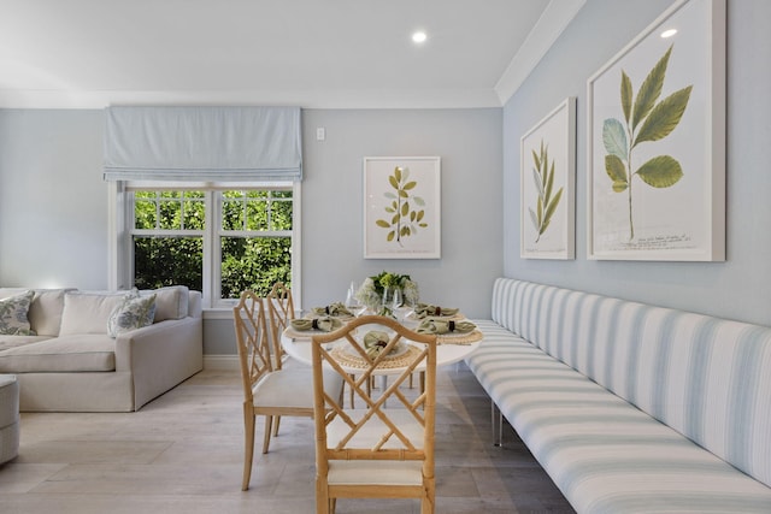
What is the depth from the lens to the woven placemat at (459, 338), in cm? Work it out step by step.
Edges: (437, 343), (482, 335)
Actual size across the line of sight ~ 22.6 cm
Size in pixels = sqrt((482 - 437)**2 + (343 - 335)**2) = 46 px
Focal length ~ 380 px
Distance from the camera = focal length * actual size / size in pixels = 380 * 22.6 / 46 = 186.7 cm
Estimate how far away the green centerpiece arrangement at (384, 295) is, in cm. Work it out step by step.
Edges: (355, 293), (418, 293)
Actual size across the line of sight ~ 39.3 cm
Size in pixels = 418 - 355 = 63 px
Distance from the camera = focal length * actual size / size in pixels = 380 * 39.3 / 63 = 237.0 cm
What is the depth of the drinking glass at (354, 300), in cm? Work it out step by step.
Edges: (350, 282), (363, 312)
Actual size across the line of sight ~ 23.0 cm
Size in pixels = sqrt((363 - 350)**2 + (312 - 282)**2) = 33 px
Distance from the camera = focal length * actual size / size in pixels = 380 * 23.0 / 33 = 264.8 cm
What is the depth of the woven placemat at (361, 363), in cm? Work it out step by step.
Edges: (329, 352), (422, 352)
Actual size across the line of sight ~ 35.9 cm
Size in pixels = 422 - 329 = 93 px
Distance from the camera = focal length * actual size / size in pixels = 380 * 35.9 / 93 = 146.7 cm
